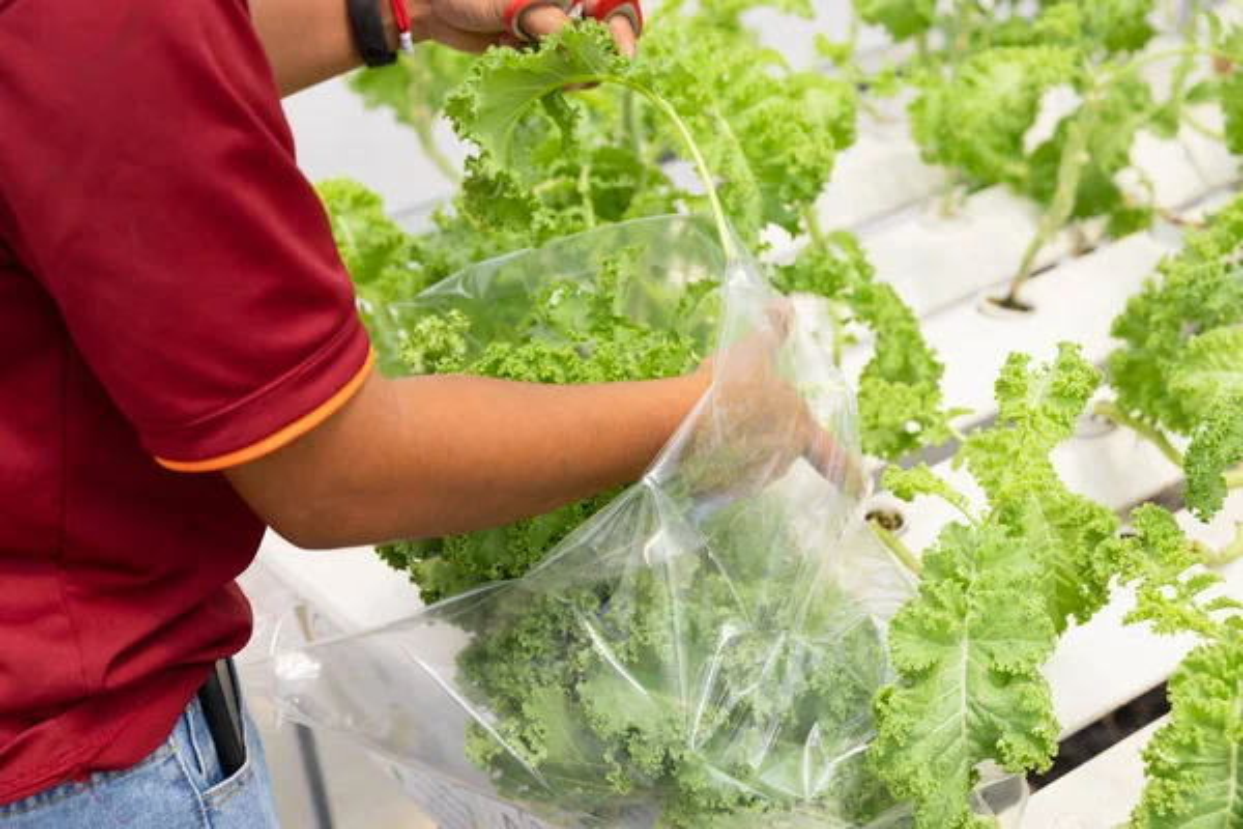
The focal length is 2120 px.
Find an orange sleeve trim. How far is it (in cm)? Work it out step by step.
Position in the image: (280, 434)
Edges: (175, 471), (373, 363)
Size in pixels = √((373 − 175)² + (471 − 363)²) = 226 px
Real size ≈ 11.7 cm
Depth = focal length × real size / size in pixels = 2120 × 11.7 / 226 = 109.8 cm
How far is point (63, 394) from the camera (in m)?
1.172
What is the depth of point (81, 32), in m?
1.031
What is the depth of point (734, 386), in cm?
139.3
